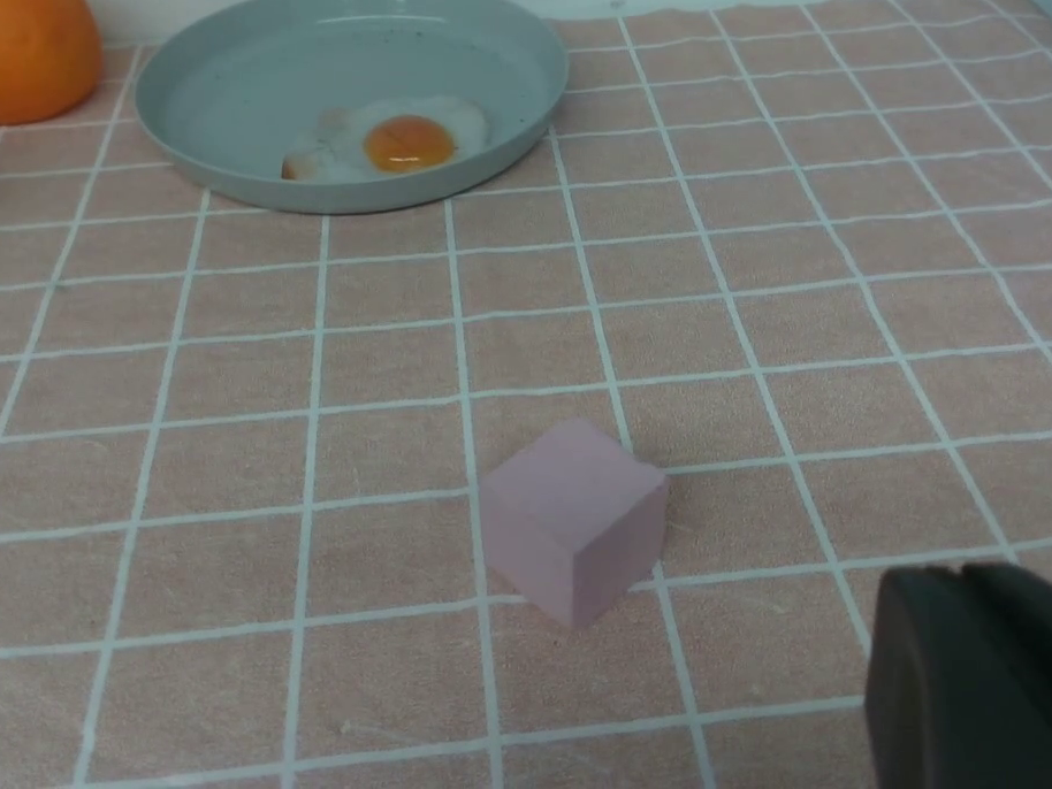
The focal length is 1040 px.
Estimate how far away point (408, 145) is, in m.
0.429
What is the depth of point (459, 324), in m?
0.361
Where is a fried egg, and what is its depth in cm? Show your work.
Location: (393, 137)
Edge pixels: (285, 158), (486, 118)
Size in pixels = √((486 - 285)² + (158 - 118)²) = 205 px
True size ≈ 8.8 cm
Distance from the camera = focal length · true size / size in pixels = 1040 · 8.8 / 205 = 44.6 cm
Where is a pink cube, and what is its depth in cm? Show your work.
Location: (571, 497)
Edge pixels: (514, 586), (628, 453)
Size in pixels = √((628 - 514)² + (586 - 453)²) = 175 px
True size ≈ 4.7 cm
Distance from the camera = focal length · true size / size in pixels = 1040 · 4.7 / 175 = 27.9 cm
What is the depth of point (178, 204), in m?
0.419
